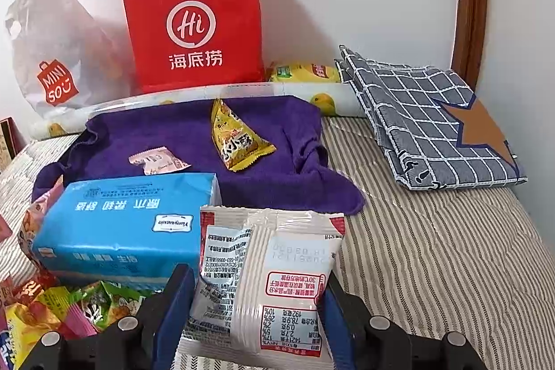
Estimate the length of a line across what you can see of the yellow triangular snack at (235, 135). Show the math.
Actual size ≈ 4.8 cm
Edges: (219, 154), (246, 124)
Apparent size = √((246 - 219)² + (154 - 124)²) = 40 px
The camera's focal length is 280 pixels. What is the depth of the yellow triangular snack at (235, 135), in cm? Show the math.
Distance = focal length × actual size / apparent size = 280 × 4.8 / 40 = 33.6 cm
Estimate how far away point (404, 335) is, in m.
0.067
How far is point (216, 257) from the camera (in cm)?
11.5
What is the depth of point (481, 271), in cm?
19.3
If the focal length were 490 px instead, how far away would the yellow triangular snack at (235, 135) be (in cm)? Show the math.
Distance = focal length × actual size / apparent size = 490 × 4.8 / 40 = 58.8 cm
